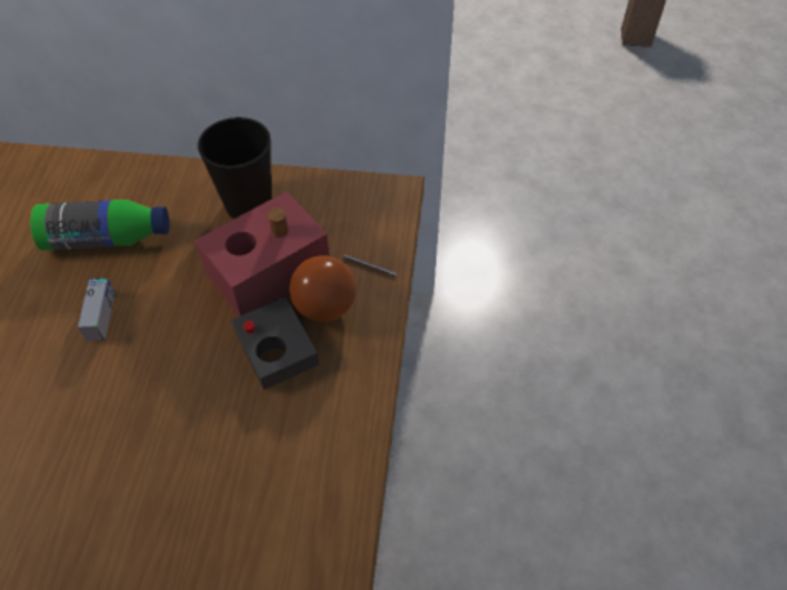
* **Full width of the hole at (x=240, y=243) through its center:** 0.032 m
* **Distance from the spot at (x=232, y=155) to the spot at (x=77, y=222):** 0.179 m
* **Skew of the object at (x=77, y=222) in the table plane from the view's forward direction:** 86 degrees
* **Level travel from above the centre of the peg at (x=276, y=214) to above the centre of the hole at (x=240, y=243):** 0.042 m
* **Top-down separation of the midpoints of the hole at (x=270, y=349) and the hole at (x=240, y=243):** 0.110 m
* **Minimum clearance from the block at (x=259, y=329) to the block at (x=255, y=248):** 0.010 m
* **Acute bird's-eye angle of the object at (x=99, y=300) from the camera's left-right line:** 87 degrees
